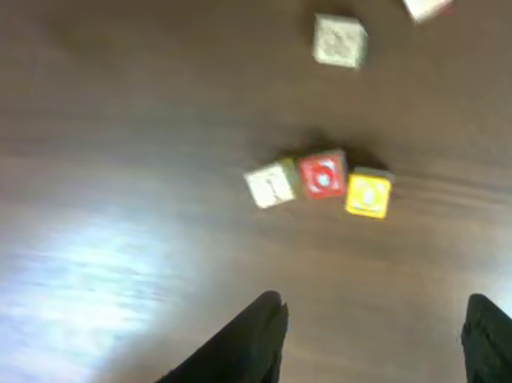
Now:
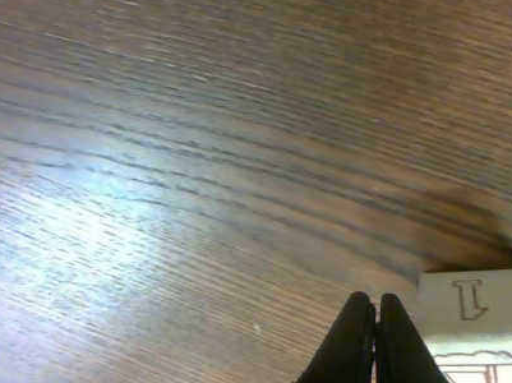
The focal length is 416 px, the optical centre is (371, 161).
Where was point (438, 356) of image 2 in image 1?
[258, 184]
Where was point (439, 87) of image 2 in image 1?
[249, 102]
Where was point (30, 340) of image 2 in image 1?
[120, 242]
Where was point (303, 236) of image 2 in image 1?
[218, 166]
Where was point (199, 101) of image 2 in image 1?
[172, 124]
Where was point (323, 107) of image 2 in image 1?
[214, 117]
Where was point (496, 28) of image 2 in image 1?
[260, 80]
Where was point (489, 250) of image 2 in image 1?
[281, 154]
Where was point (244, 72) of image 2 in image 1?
[185, 111]
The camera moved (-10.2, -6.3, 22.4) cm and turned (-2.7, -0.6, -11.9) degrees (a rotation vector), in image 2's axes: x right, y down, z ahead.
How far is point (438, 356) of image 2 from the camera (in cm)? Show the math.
Same point in image 1: (258, 184)
Lens distortion: small
With the camera's turn undone = (258, 184) rotated by (2.7, 0.6, 11.9) degrees = (262, 141)
Shift in y = 141 - 356 = -215 px
Pixels from centre = 141 - 161 = -20 px
Depth = (focal length × move down - pixels from centre × move ahead) / shift = (416 × (-6.3) - (-20) × 22.4) / (-215) = (-2620.8 - (-448)) / (-215) = -2172.8 / (-215) = 10.1 cm
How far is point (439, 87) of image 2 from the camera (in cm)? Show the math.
Same point in image 1: (249, 102)
Lens distortion: small
With the camera's turn undone = (249, 102) rotated by (2.7, 0.6, 11.9) degrees = (269, 59)
Shift in x = 269 - 439 = -170 px
Pixels from centre = 269 - 371 = -102 px
Depth = (focal length × move right - pixels from centre × move ahead) / shift = (416 × (-10.2) - (-102) × 22.4) / (-170) = (-4243.2 - (-2284.8)) / (-170) = -1958.4 / (-170) = 11.5 cm
